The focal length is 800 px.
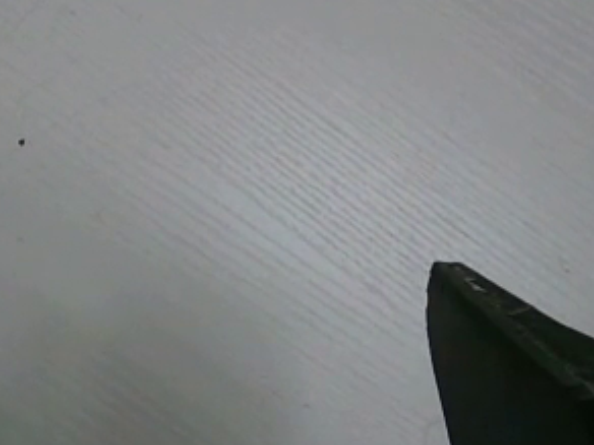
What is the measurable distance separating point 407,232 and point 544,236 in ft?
0.159

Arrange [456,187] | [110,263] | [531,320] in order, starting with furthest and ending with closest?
[456,187]
[110,263]
[531,320]

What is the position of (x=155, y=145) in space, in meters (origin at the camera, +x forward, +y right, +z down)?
(0.266, -0.048, -0.026)

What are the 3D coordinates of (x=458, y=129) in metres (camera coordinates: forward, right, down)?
(0.285, 0.056, -0.033)

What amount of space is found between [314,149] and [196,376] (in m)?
0.086

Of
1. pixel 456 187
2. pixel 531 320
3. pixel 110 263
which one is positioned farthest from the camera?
pixel 456 187

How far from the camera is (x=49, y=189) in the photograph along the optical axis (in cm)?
25.8

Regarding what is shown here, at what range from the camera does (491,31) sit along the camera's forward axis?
0.293m

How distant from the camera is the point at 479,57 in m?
0.290

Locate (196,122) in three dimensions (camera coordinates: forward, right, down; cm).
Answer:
(27.0, -3.4, -3.4)

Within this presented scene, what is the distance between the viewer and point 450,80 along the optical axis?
287 millimetres

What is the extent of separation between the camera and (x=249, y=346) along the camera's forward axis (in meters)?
0.263

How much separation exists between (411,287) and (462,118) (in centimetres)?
6.3

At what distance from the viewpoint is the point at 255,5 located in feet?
0.915

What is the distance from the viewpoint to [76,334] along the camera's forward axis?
0.832ft

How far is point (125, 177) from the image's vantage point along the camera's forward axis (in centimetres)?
26.3

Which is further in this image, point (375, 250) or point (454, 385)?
point (375, 250)

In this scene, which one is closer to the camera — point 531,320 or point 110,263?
point 531,320

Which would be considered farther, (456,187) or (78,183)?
(456,187)

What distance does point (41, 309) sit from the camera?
25.3 centimetres

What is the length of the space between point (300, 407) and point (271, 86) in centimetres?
10.8

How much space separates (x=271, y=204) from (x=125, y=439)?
0.090 meters

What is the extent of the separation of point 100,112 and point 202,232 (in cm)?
5.3
